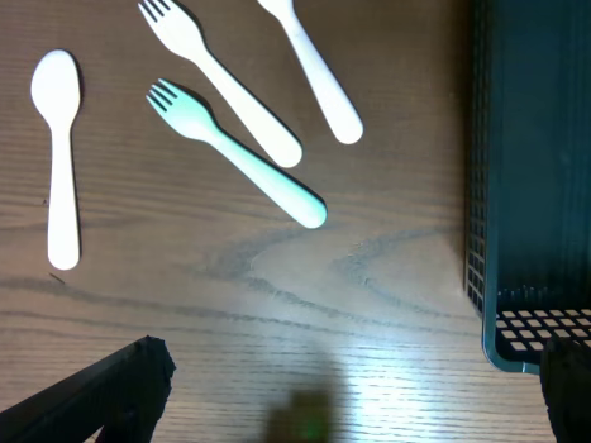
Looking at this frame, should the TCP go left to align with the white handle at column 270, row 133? yep
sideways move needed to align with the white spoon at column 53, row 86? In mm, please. left by 215
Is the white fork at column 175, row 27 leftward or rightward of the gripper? left
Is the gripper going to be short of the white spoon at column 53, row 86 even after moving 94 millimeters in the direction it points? yep
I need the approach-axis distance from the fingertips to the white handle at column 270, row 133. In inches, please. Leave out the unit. 8.9
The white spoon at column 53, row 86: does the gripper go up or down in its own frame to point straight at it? up
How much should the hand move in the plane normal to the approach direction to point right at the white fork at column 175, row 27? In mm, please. left by 125, up by 65
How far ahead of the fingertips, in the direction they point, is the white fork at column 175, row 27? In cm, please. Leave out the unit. 24.9
